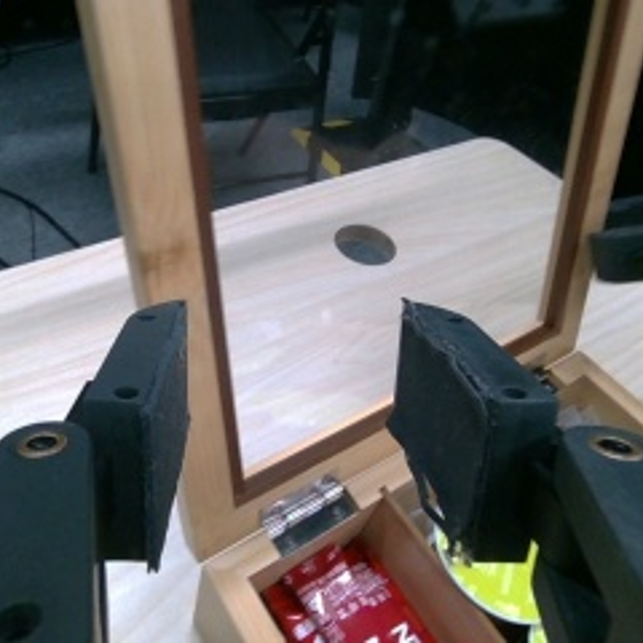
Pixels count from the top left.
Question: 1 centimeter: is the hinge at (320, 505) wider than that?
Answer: Yes.

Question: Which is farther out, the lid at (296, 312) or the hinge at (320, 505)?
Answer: The hinge.

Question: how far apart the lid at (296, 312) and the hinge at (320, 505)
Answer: Approximately 8.4 centimeters.

